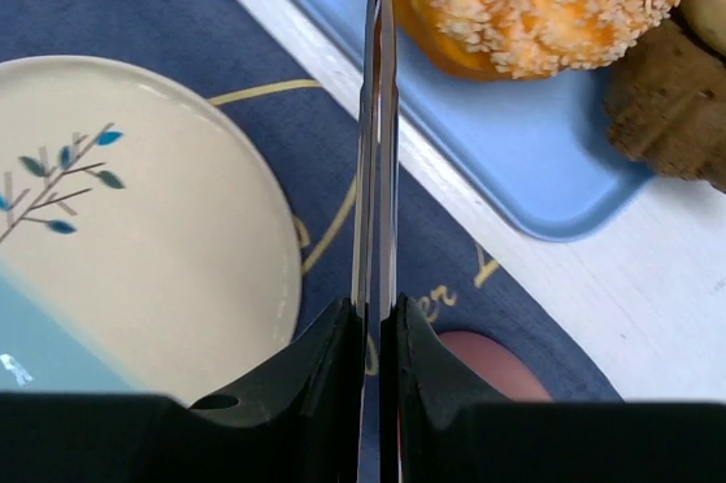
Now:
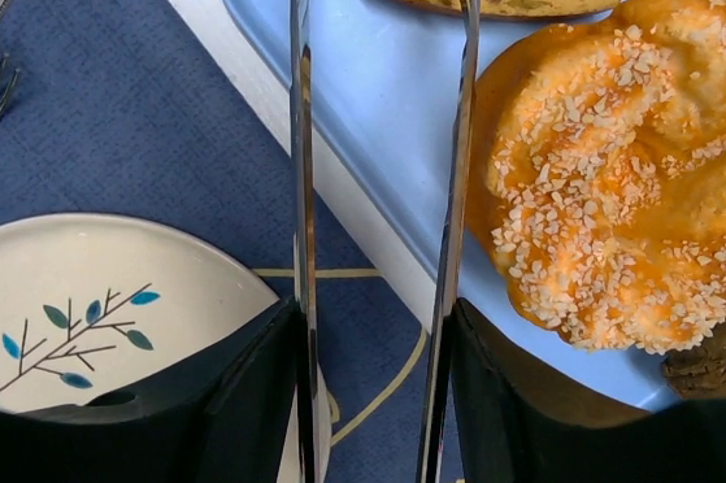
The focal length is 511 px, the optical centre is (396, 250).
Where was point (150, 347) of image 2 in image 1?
[122, 185]
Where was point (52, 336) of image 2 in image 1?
[33, 186]
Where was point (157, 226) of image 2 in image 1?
[109, 60]
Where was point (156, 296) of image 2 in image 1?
[119, 135]
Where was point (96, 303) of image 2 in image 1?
[66, 148]
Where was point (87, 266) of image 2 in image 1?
[52, 113]
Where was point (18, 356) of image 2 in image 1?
[6, 209]
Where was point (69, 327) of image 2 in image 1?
[46, 175]
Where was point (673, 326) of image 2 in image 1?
[589, 26]
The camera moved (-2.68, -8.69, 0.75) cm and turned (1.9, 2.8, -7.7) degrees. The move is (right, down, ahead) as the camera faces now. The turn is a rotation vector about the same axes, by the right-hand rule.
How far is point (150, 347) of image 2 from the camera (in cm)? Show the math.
In image 1: (122, 185)
Lens distortion: small
Without the rotation = (122, 185) rotated by (-1.9, -2.8, 7.7) degrees = (101, 162)
Shift in y = 162 − 347 = -185 px
Pixels from centre = 162 − 250 = -88 px
Depth = (focal length × move down − pixels from centre × move ahead) / shift = (511 × (-8.69) − (-88) × 0.75) / (-185) = (-4440.59 − (-66)) / (-185) = -4374.59 / (-185) = 23.6 cm
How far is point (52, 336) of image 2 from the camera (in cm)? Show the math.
In image 1: (33, 186)
Lens distortion: small
Without the rotation = (33, 186) rotated by (-1.9, -2.8, 7.7) degrees = (7, 150)
Shift in y = 150 − 336 = -186 px
Pixels from centre = 150 − 250 = -100 px
Depth = (focal length × move down − pixels from centre × move ahead) / shift = (511 × (-8.69) − (-100) × 0.75) / (-186) = (-4440.59 − (-75)) / (-186) = -4365.59 / (-186) = 23.5 cm
